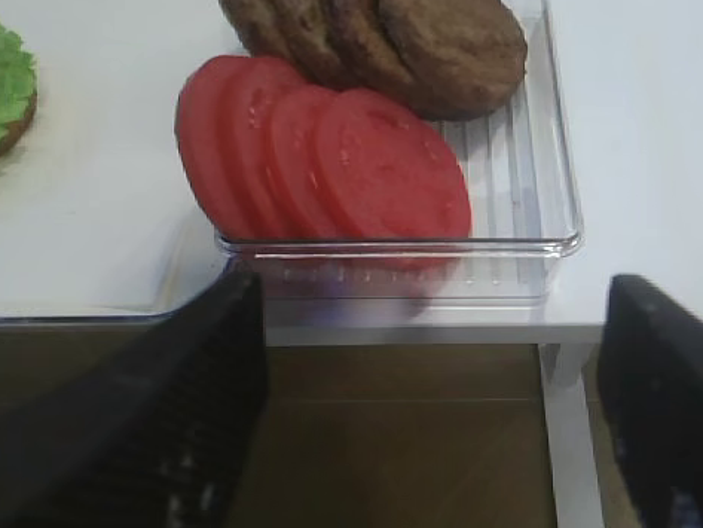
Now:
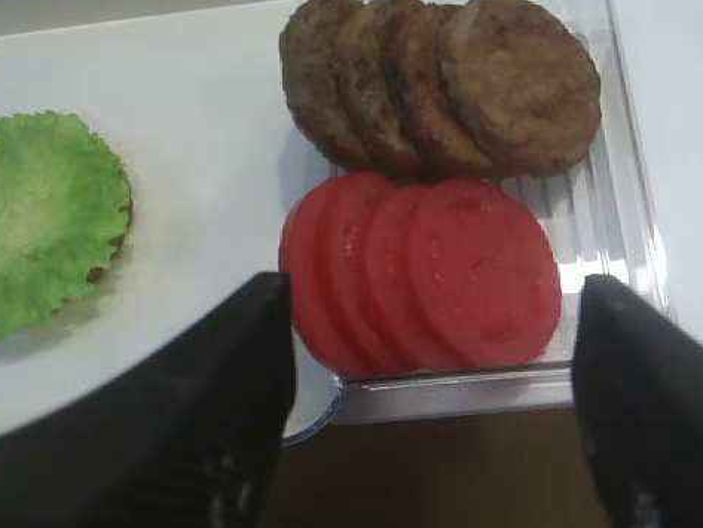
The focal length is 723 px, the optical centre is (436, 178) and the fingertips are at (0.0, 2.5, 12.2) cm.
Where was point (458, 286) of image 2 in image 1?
[365, 175]
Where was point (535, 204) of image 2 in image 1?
[453, 146]
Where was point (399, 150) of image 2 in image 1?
[322, 52]
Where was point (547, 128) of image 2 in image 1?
[472, 62]
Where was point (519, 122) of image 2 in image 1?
[445, 46]
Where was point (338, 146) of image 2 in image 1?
[261, 36]
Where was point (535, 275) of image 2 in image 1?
[446, 199]
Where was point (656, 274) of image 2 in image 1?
[572, 220]
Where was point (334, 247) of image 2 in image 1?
[239, 107]
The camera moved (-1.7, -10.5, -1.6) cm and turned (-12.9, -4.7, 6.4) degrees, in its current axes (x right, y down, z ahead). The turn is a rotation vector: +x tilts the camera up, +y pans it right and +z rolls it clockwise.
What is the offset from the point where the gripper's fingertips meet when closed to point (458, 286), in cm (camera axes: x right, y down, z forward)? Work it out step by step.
Same point in image 1: (365, 175)
Lens distortion: small
Corrected for the turn = (365, 175) rotated by (12.9, 4.7, -6.4) degrees = (414, 15)
Parallax in y = 15 − 286 = -271 px
Pixels from centre = 15 − 178 = -163 px
Depth = (focal length × move down − pixels from centre × move ahead) ÷ parallax = (723 × (-10.5) − (-163) × (-1.6)) ÷ (-271) = (-7591.5 − 260.8) ÷ (-271) = -7852.3 ÷ (-271) = 29.0 cm
Right of the camera = (x − centre x) × depth ÷ focal length = (458 − 436) × 29.0 ÷ 723 = 0.9 cm
Down from the camera = (y − centre y) × depth ÷ focal length = (286 − 178) × 29.0 ÷ 723 = 4.3 cm
Offset = (right, down, depth) − fingertips = (0.9, 4.3, 29.0) − (0.0, 2.5, 12.2) = (0.9, 1.8, 16.8) cm
Between the fingers? no
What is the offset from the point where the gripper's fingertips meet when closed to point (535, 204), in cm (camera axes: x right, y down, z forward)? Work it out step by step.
Same point in image 1: (453, 146)
Lens distortion: small
Corrected for the turn = (453, 146) rotated by (12.9, 4.7, -6.4) degrees = (501, -27)
Parallax in y = -27 − 204 = -231 px
Pixels from centre = -27 − 178 = -205 px
Depth = (focal length × move down − pixels from centre × move ahead) ÷ parallax = (723 × (-10.5) − (-205) × (-1.6)) ÷ (-231) = (-7591.5 − 328) ÷ (-231) = -7919.5 ÷ (-231) = 34.3 cm
Right of the camera = (x − centre x) × depth ÷ focal length = (535 − 436) × 34.3 ÷ 723 = 4.7 cm
Down from the camera = (y − centre y) × depth ÷ focal length = (204 − 178) × 34.3 ÷ 723 = 1.2 cm
Offset = (right, down, depth) − fingertips = (4.7, 1.2, 34.3) − (0.0, 2.5, 12.2) = (4.7, -1.3, 22.1) cm
Between the fingers? no
